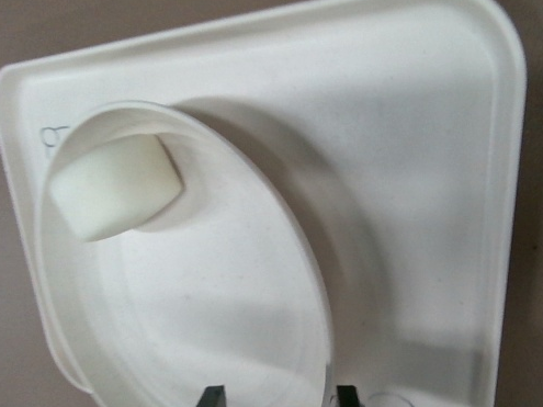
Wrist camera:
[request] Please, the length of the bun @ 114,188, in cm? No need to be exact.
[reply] approx. 6 cm
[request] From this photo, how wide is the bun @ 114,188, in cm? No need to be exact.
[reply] approx. 4 cm
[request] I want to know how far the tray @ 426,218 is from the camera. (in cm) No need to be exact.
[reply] approx. 16 cm
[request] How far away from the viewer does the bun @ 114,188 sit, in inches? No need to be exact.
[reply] approx. 8 in
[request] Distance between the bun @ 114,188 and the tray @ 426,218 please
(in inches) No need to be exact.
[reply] approx. 6 in
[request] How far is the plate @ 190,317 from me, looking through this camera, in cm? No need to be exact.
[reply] approx. 25 cm
